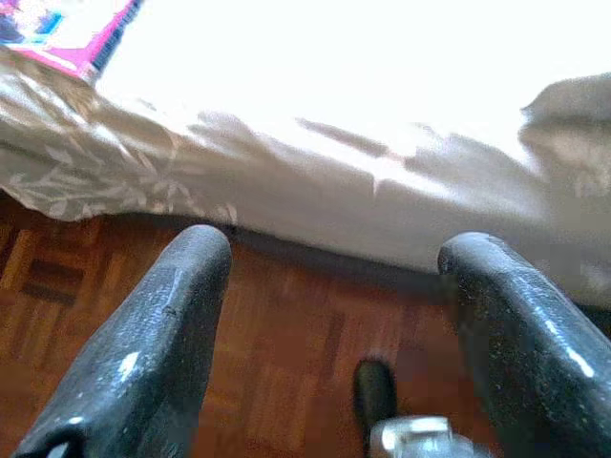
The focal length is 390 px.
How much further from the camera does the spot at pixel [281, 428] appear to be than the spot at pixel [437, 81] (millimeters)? Just about 371 mm.
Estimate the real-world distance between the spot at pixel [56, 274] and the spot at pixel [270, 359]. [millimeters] Best guess: 490 mm.
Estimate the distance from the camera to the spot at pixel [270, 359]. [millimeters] Estimated at 699 mm.
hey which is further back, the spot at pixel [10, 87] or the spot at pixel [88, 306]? I think the spot at pixel [88, 306].
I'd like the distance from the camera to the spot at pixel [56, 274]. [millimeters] Its depth is about 795 mm.
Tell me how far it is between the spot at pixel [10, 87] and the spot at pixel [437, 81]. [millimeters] About 393 mm apart.
